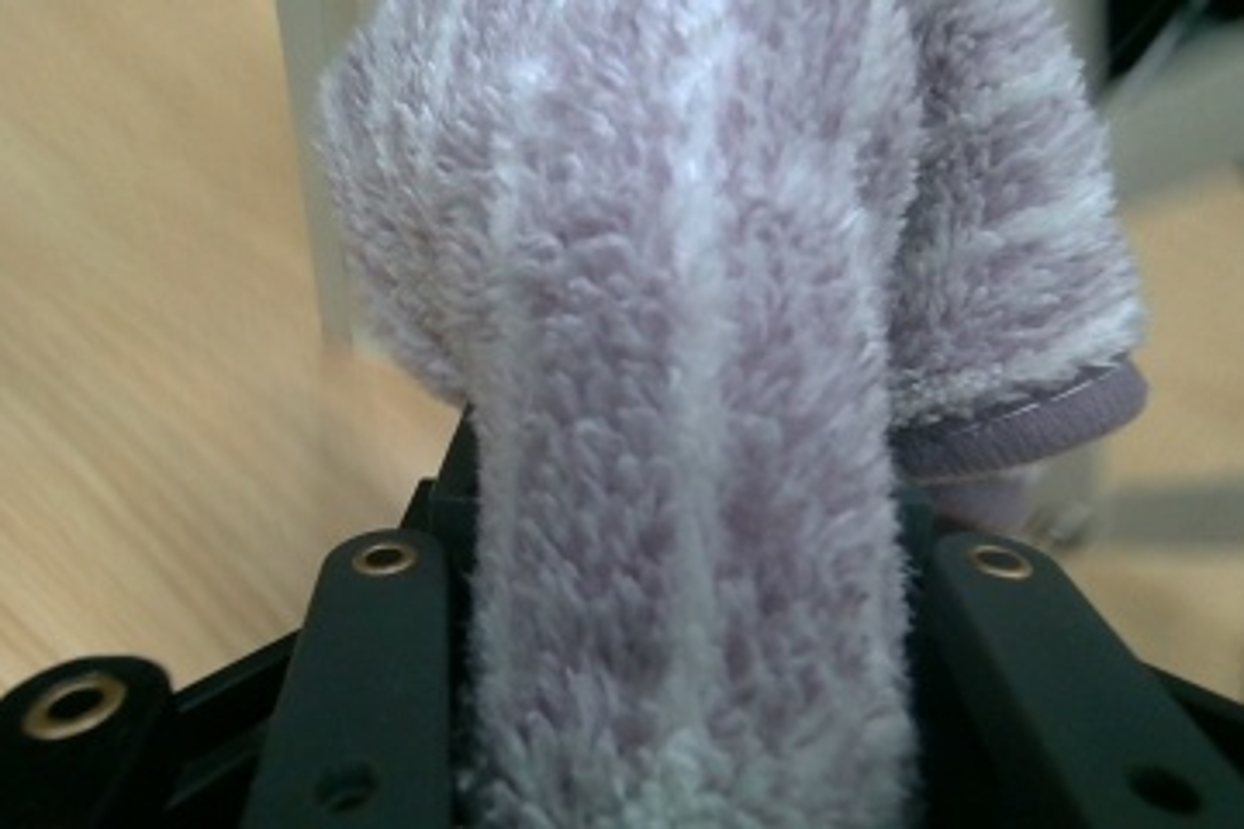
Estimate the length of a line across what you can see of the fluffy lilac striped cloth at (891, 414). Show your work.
Real span ~ 7.3 cm
Opposite edges: (471, 414), (1128, 414)
Apparent span = 1128 - 471 = 657 px
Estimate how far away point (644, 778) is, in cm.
5.8
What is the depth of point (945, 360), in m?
0.086
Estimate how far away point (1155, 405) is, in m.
0.214
